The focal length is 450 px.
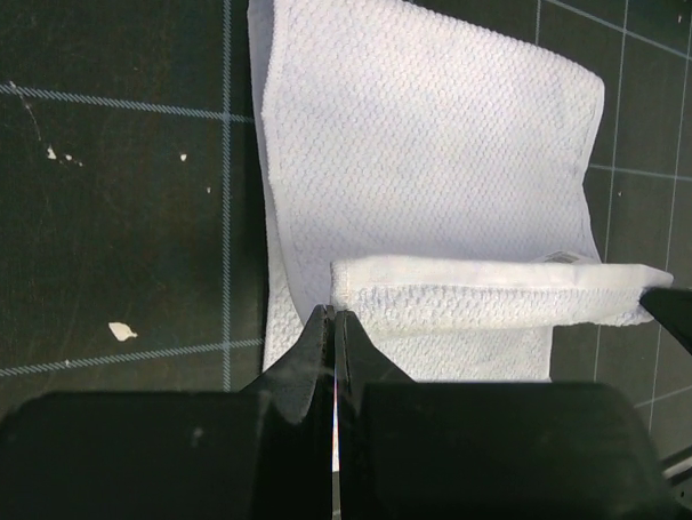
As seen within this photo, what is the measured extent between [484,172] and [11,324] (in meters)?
0.253

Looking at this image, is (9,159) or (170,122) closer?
(9,159)

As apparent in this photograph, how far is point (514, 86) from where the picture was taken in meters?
0.283

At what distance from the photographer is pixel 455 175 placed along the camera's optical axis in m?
0.267

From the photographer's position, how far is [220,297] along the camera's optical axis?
0.214 meters

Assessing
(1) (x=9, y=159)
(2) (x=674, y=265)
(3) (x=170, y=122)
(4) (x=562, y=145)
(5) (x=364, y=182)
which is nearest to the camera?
(1) (x=9, y=159)

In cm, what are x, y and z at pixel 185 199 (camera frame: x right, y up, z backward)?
(-7.2, 2.7, -20.2)

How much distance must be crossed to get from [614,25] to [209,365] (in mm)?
387

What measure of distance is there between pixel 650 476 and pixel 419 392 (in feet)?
0.054

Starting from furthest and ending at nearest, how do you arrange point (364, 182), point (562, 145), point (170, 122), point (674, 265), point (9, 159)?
point (674, 265)
point (562, 145)
point (364, 182)
point (170, 122)
point (9, 159)

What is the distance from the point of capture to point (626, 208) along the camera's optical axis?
382 mm

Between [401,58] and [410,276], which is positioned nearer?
[410,276]

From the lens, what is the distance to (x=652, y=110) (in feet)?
1.276

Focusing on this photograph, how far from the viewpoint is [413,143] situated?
9.87 inches

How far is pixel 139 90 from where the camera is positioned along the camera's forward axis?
189mm

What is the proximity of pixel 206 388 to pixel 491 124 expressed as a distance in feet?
0.729

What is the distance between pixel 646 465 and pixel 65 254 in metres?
0.202

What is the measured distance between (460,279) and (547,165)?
0.157 metres

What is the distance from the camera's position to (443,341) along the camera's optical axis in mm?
279

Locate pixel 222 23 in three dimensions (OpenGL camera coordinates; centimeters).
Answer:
(-5.6, 10.7, -20.4)

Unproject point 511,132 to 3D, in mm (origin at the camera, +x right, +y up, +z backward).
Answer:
(105, 81, -285)

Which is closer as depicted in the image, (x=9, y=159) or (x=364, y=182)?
(x=9, y=159)

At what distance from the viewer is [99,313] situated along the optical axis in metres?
0.189
